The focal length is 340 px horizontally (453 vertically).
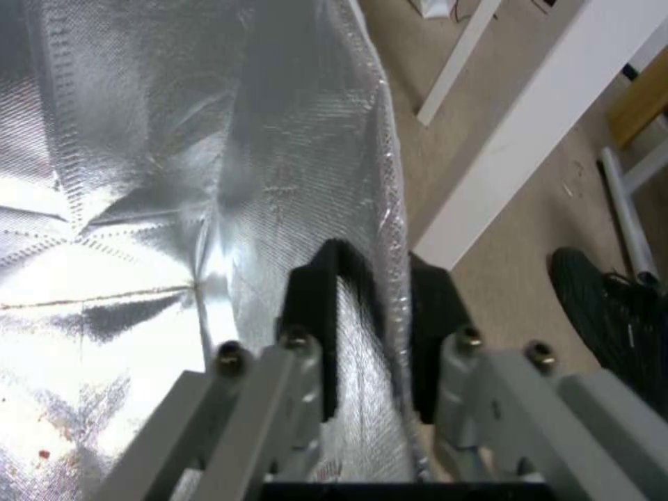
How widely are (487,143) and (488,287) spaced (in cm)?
44.4

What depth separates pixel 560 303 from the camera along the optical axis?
66.2cm

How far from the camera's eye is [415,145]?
2.311 ft

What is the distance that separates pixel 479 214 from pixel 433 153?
55.1 centimetres

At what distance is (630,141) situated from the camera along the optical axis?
1.442 meters

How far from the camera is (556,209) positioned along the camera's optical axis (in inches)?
33.75

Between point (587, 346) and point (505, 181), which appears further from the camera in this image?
point (587, 346)

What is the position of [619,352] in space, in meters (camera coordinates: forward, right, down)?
(0.594, 0.505, 0.134)

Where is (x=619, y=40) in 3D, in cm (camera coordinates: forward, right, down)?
(14.8, 12.6, -7.0)

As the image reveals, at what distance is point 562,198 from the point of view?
0.908 m

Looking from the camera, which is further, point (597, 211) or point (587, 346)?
point (597, 211)

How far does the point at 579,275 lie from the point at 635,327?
0.390 ft

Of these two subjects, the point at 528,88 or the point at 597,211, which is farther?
the point at 597,211

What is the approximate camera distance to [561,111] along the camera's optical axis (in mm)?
166

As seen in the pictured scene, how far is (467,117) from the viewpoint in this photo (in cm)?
89.4

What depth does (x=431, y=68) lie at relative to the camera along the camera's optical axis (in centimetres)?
93.9

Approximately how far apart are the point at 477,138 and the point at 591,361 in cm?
60.4
